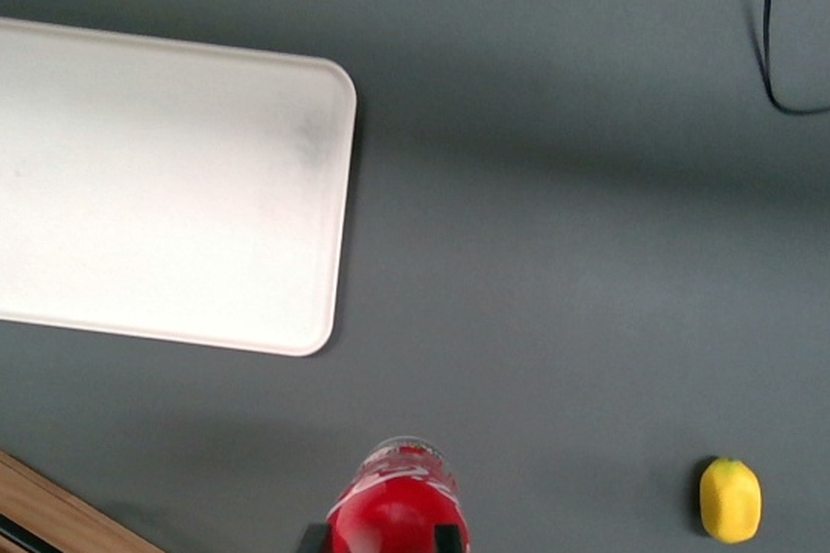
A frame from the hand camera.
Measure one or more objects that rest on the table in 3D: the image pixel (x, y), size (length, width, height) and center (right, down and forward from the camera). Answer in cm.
1. yellow toy fruit: [730, 500]; [7.7, 4.7, 4.8]; [29.6, 20.9, 53.7] cm

